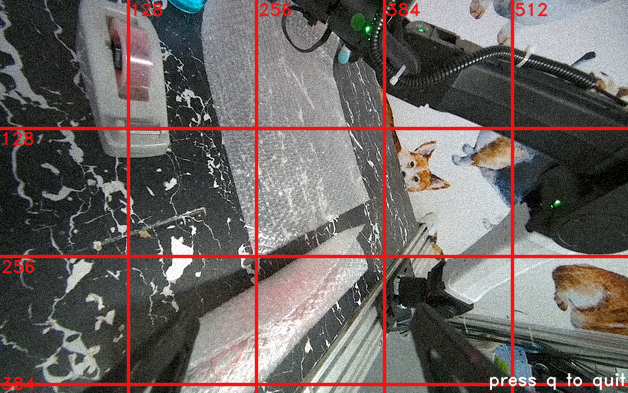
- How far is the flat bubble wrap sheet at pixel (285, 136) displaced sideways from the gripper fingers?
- 3.4 cm left.
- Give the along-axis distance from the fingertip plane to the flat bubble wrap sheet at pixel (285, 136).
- Approx. 30.2 cm.
